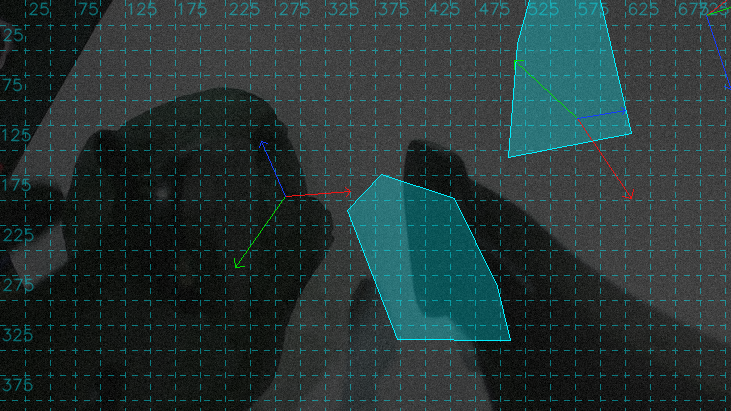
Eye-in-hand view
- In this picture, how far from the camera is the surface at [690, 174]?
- 18.5cm.
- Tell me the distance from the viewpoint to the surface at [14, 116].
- 51.3cm.
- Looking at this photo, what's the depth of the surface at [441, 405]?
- 20.6cm.
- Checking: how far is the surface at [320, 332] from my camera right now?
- 24.4cm.
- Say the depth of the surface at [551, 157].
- 21.2cm.
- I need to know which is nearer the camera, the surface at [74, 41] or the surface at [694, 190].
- The surface at [694, 190].
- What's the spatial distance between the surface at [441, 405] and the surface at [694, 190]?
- 14.8cm.
